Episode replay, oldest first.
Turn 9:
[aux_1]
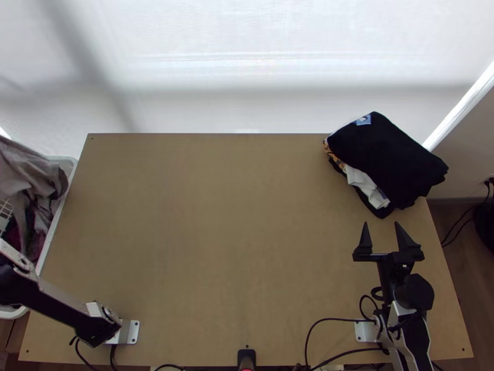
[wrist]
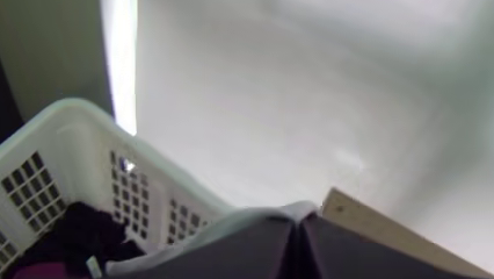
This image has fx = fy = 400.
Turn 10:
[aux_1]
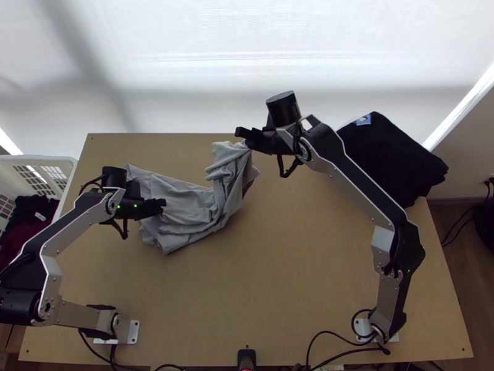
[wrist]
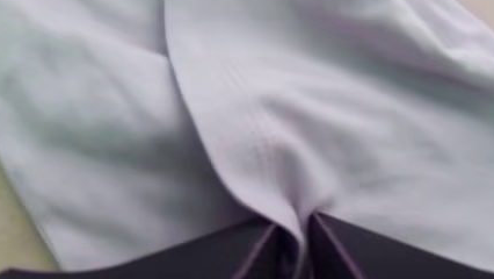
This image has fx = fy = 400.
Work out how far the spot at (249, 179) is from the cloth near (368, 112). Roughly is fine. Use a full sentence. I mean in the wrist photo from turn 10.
Going straight from the spot at (249, 179) to the cloth near (368, 112) covers 5 centimetres.
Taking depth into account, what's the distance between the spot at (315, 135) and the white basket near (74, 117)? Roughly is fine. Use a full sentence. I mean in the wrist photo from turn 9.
Going straight from the spot at (315, 135) to the white basket near (74, 117) covers 37 centimetres.
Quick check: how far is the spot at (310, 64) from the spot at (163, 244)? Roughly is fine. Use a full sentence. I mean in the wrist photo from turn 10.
Going straight from the spot at (310, 64) to the spot at (163, 244) covers 8 centimetres.
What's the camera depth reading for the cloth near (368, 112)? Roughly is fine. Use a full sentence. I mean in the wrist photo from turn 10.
Seen from the camera, the cloth near (368, 112) lies at a depth of 14 centimetres.
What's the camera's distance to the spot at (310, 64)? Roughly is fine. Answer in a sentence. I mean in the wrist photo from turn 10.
The camera's distance to the spot at (310, 64) comes out to 14 centimetres.
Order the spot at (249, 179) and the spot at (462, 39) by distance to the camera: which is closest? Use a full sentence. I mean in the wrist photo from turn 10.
Comparing the spot at (249, 179) with the spot at (462, 39), the nearer to the camera is the spot at (249, 179).
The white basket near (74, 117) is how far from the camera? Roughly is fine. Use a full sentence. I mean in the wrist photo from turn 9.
Measured from the camera, the white basket near (74, 117) is 58 centimetres away.
